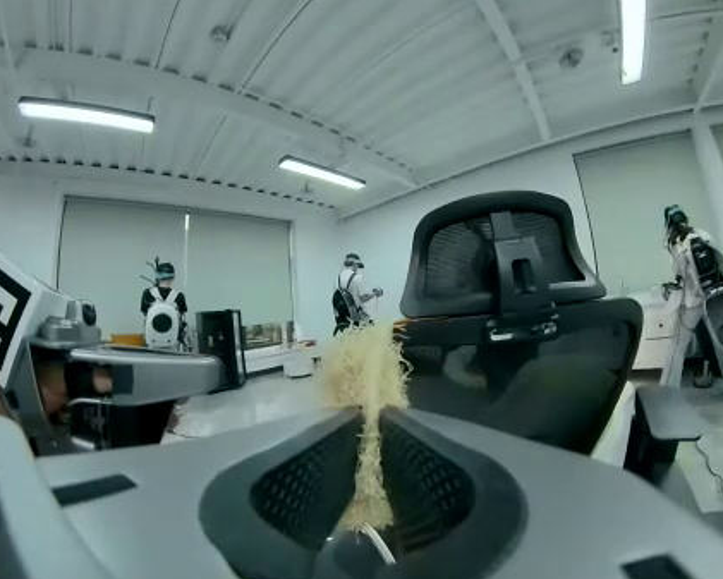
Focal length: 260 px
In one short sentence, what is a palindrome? A palindrome is a word or phrase that reads the same forwards and backwards.
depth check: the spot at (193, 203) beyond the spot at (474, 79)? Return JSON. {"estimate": true}
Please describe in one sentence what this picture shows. The picture shows a pale, fibrous, straw-coloured object between the dark jaws of a gripper, with a black office chair behind it and several people wearing headgear and backpacks in a white room.
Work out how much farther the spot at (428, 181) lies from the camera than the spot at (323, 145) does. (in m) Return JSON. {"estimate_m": 0.99}
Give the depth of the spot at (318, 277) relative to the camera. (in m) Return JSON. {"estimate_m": 4.68}
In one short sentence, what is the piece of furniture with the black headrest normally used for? It is normally used for sitting on, typically at a desk.
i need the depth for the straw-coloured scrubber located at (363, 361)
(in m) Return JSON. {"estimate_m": 0.12}
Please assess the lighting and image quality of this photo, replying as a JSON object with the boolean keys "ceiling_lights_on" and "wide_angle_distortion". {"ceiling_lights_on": true, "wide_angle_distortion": true}
